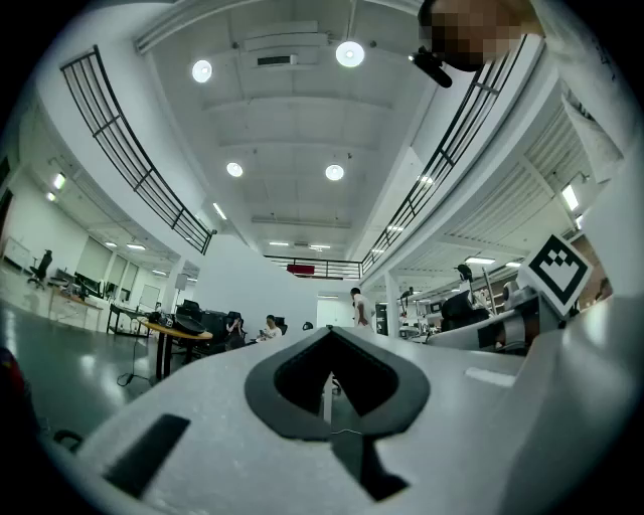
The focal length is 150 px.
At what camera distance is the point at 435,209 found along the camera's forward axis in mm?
2036

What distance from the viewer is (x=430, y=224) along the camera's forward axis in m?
2.18

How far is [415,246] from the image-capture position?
260.0 cm

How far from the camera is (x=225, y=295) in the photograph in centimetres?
369.9

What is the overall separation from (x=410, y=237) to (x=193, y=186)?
6.34m

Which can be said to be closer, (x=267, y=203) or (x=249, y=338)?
(x=249, y=338)

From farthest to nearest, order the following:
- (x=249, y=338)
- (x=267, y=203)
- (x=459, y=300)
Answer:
(x=267, y=203) > (x=249, y=338) > (x=459, y=300)

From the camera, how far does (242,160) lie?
4.32 meters

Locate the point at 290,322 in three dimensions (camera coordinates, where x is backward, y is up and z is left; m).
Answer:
(-3.752, -1.758, 0.924)

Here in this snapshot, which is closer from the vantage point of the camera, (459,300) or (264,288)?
(459,300)

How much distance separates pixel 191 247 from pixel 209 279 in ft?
3.54

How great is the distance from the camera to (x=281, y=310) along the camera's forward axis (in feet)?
12.59

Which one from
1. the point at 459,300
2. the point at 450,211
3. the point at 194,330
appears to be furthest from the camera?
the point at 450,211

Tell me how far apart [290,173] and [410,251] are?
462.2cm

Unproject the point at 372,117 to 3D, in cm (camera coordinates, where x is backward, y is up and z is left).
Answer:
(-317.9, 378.4, -128.8)

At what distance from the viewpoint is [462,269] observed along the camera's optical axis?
159.9cm

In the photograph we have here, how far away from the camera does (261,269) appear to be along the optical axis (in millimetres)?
4237

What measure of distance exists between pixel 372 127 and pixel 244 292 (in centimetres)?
587.8

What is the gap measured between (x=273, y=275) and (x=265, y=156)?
3.88 m

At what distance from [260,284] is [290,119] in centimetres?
471.6

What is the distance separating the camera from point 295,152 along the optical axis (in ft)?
13.89

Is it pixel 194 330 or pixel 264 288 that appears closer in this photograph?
pixel 194 330

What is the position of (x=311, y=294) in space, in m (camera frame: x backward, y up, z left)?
(-4.271, -1.108, 0.402)
